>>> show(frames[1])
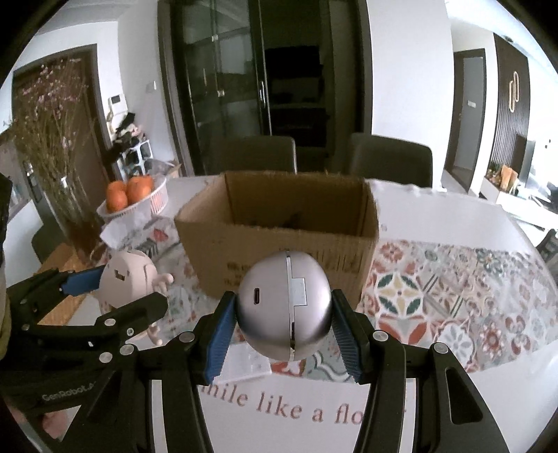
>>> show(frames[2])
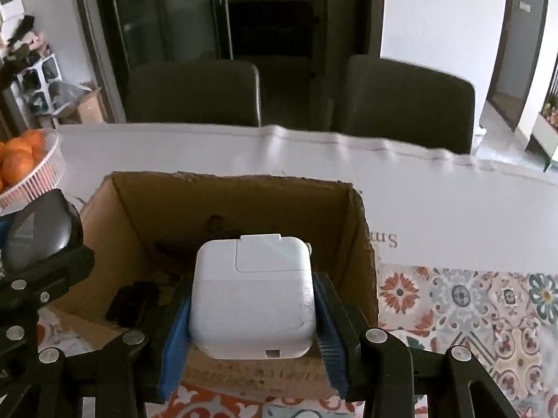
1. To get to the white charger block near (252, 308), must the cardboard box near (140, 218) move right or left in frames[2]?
right
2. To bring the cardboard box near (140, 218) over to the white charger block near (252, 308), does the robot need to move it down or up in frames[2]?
down
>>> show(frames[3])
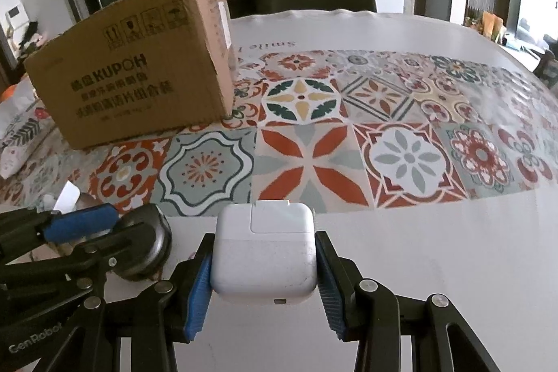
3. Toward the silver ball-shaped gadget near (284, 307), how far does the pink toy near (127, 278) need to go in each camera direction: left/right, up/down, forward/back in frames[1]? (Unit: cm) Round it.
right: 11, then down: 0, then back: 2
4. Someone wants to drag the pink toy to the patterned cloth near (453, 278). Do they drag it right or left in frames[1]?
right
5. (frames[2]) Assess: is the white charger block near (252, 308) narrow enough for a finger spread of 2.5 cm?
No
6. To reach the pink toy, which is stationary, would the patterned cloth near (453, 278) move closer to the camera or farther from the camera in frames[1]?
closer
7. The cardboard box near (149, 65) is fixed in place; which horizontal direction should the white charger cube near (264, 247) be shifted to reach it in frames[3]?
left
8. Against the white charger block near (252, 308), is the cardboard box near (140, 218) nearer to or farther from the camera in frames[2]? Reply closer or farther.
farther
